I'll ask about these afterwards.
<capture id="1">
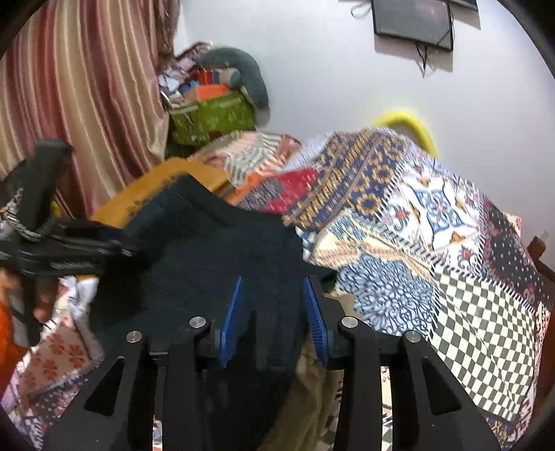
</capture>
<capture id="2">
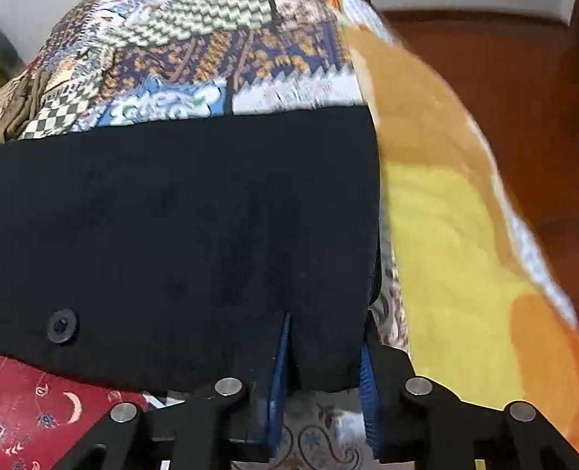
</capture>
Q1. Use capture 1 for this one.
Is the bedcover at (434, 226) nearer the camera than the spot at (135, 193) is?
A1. yes

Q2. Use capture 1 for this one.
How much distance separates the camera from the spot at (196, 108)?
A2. about 1116mm

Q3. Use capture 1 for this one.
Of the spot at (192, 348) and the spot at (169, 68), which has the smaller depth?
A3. the spot at (192, 348)

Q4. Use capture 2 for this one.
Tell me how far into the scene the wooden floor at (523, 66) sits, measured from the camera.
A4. about 1069mm

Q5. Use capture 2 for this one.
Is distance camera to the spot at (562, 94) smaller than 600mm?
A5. no

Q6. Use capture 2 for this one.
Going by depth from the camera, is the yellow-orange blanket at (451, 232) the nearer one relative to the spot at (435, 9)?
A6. yes

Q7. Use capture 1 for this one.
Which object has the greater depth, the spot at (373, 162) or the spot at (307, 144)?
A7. the spot at (307, 144)

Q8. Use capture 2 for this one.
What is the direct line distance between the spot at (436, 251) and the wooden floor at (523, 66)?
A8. about 1463mm

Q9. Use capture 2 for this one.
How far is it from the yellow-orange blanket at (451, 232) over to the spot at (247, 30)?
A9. about 324mm

